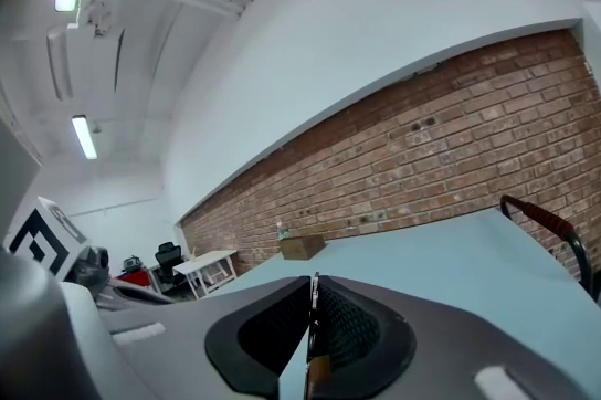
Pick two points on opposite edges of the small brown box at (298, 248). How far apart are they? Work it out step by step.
Real size ~ 23.0 cm
Endpoints: (281, 251), (324, 245)
Apparent size = sqrt((324 - 281)**2 + (251 - 245)**2) = 43 px
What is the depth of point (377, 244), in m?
0.68
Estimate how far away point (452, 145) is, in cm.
56.4
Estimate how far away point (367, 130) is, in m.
0.76
